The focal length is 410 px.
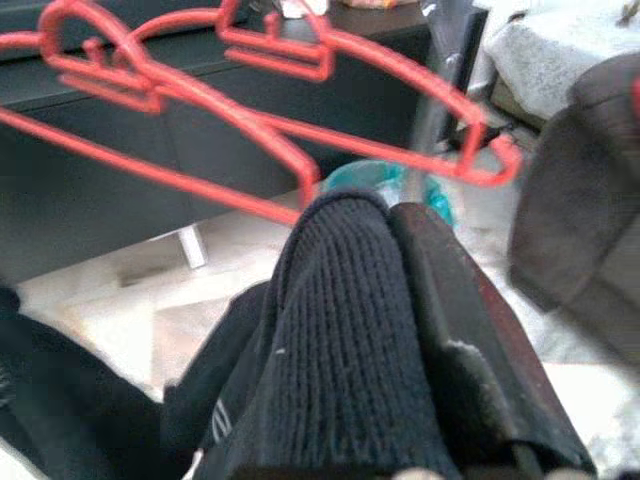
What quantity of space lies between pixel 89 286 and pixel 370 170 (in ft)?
2.44

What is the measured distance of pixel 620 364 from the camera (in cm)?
85.8

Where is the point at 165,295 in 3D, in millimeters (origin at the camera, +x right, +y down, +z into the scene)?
(-374, 150, 977)

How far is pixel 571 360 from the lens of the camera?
86.2cm

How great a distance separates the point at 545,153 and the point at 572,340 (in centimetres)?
42.6

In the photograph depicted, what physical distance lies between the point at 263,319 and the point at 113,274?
107.5 centimetres

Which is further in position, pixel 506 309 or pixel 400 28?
pixel 400 28

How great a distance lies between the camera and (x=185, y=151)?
73.3 centimetres

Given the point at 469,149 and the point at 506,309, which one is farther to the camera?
the point at 469,149

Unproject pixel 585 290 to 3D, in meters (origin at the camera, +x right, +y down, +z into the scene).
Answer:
(0.528, 0.114, 0.804)

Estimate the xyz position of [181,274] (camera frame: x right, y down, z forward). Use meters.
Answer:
(-0.350, 0.104, 1.022)

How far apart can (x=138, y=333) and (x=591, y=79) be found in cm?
100.4

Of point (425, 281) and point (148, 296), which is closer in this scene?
point (425, 281)

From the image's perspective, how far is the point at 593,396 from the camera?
810 millimetres

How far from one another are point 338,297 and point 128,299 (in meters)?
1.03

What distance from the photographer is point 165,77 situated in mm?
223

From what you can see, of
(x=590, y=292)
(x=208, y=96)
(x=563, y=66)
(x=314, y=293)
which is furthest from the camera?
(x=563, y=66)

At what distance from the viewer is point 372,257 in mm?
65

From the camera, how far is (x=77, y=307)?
0.95m

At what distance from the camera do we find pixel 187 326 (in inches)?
36.16

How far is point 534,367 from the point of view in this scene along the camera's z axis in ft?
0.22

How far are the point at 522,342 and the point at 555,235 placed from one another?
2.858 ft

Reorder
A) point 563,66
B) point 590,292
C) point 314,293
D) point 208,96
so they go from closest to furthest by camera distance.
point 314,293, point 208,96, point 590,292, point 563,66
